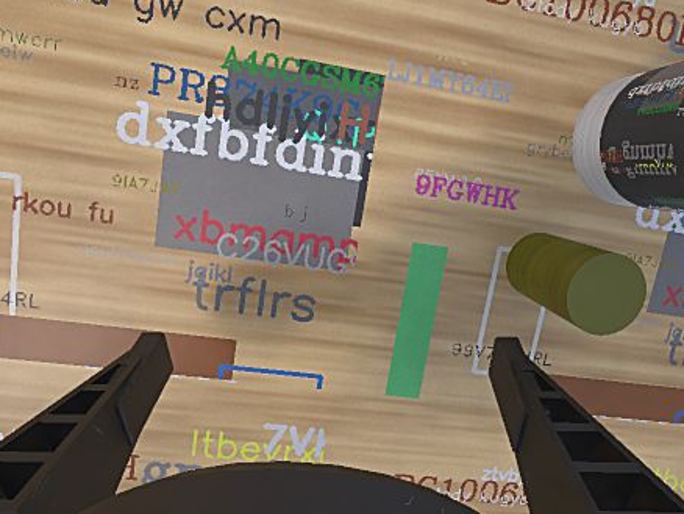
sensor-to-point 42,388 distance:
0.155 m
nearer item, the cylinder seen at 578,281 vs point 500,252:
the cylinder seen at 578,281
point 319,122 camera distance:
0.144 m
farther from viewpoint point 413,369 vs point 228,72:
point 413,369
